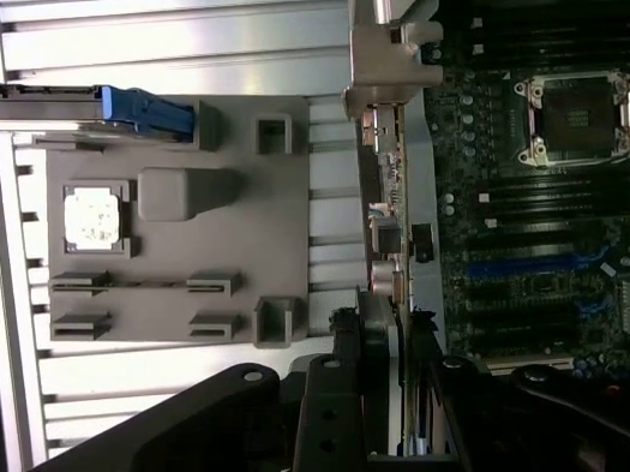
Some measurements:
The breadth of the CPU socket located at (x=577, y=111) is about eight centimetres.
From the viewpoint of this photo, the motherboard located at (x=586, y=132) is thirty-eight centimetres away.
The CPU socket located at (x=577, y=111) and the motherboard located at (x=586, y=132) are two centimetres apart.
